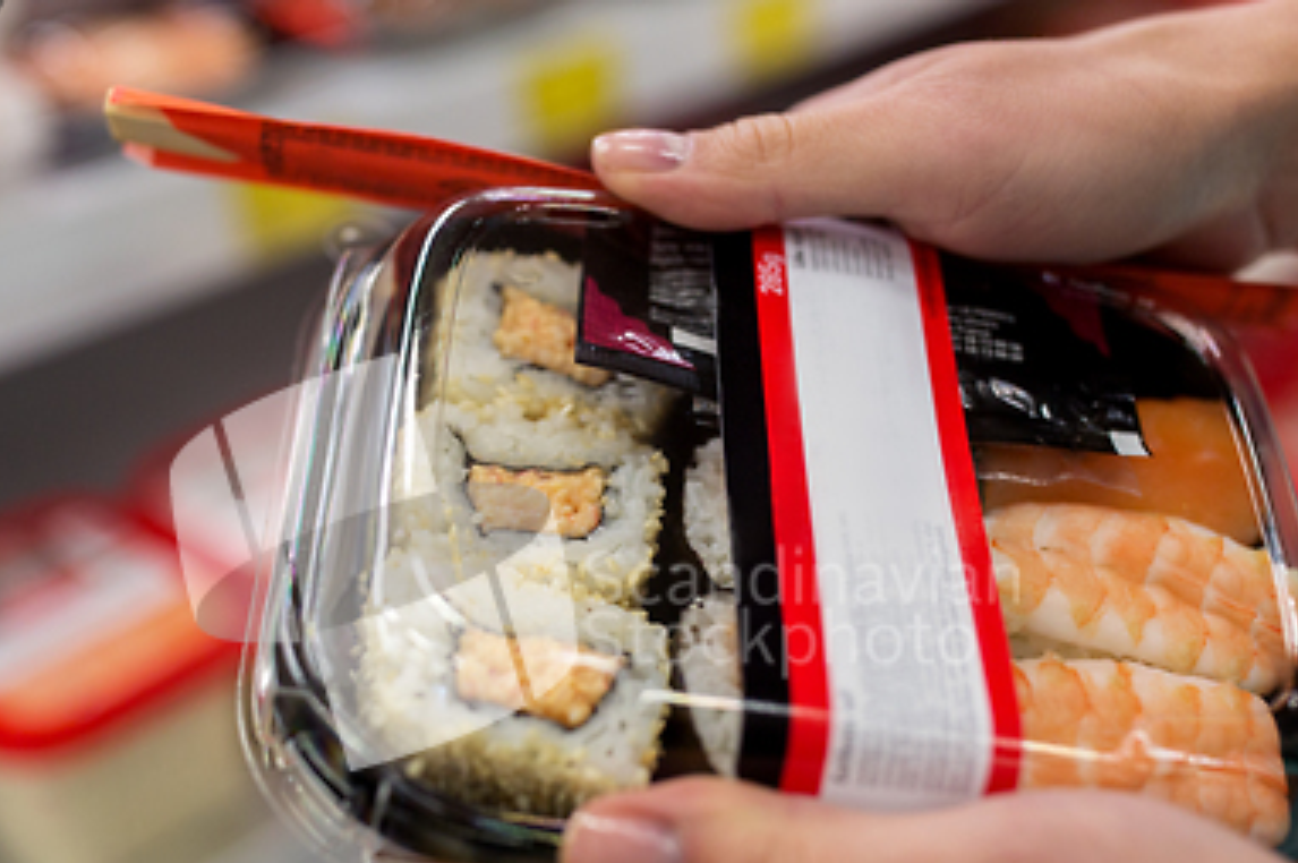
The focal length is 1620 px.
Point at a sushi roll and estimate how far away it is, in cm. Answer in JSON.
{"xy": [511, 688], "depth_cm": 26.3}
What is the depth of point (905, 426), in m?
0.289
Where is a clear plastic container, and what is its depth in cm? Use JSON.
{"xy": [773, 548], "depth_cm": 27.0}
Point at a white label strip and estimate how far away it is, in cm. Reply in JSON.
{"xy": [881, 528], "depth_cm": 27.5}
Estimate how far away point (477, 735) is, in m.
0.262
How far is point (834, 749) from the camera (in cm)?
25.7
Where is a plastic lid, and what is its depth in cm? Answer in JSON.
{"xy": [39, 626], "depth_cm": 42.8}
